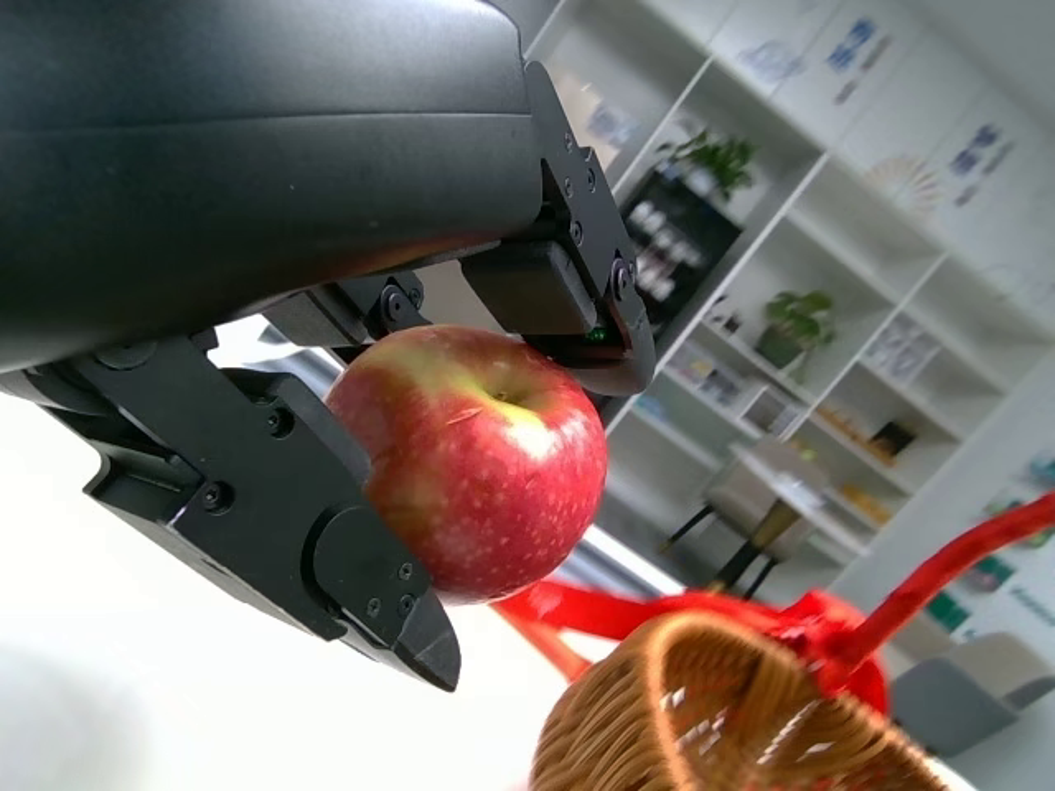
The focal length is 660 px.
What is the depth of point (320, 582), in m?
0.10
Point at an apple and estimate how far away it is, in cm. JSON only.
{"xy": [468, 454], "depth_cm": 13.7}
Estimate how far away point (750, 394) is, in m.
3.75
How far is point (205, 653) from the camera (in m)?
0.21
